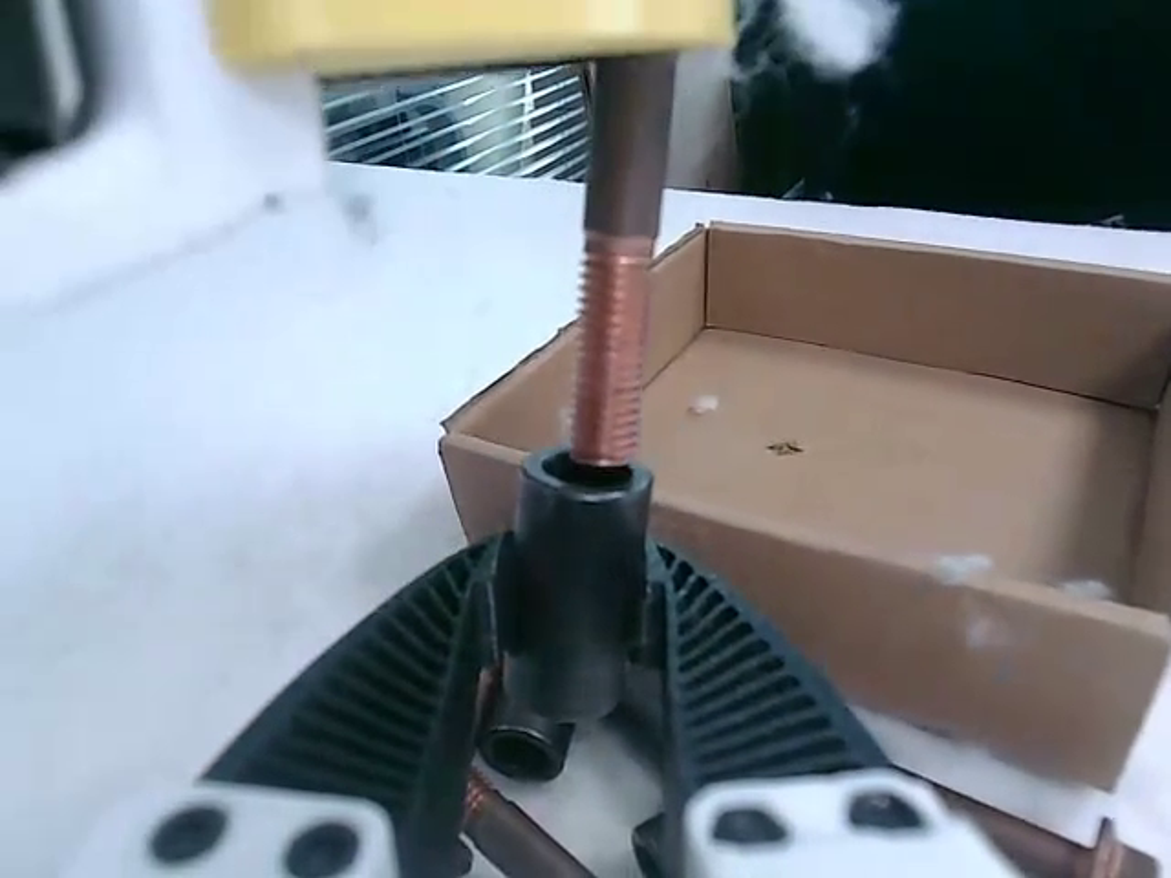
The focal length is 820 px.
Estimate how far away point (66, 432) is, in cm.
31.3
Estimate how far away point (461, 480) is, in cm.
21.2
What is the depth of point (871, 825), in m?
0.075
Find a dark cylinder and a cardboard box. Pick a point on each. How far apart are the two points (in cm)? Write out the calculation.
Dark cylinder: pixel (571, 595), depth ≈ 12.1 cm
Cardboard box: pixel (924, 403), depth ≈ 27.2 cm
Difference in the image plane ≈ 11.5 cm
Depth difference = 27.2 − 12.1 = 15.1 cm
Straight-line distance = √(difference in the image plane² + depth difference²) = √(11.5² + 15.1²) = 19.0 cm
